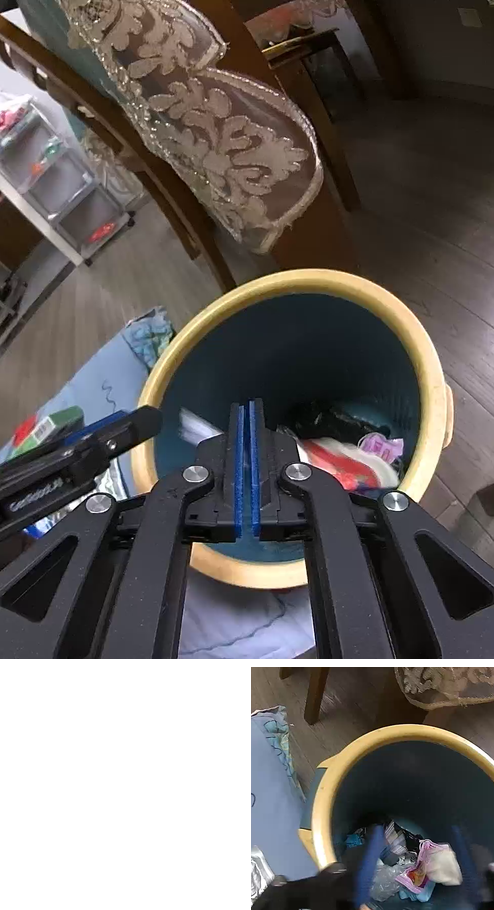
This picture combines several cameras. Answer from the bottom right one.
the depth at the spot at pixel (x=459, y=738)?
Answer: 25.2 cm
Depth reading at the spot at pixel (x=282, y=768)?
Answer: 22.9 cm
Can you see whether the spot at pixel (x=285, y=717) or the spot at pixel (x=481, y=765) is farther from the camera?
Answer: The spot at pixel (x=285, y=717)
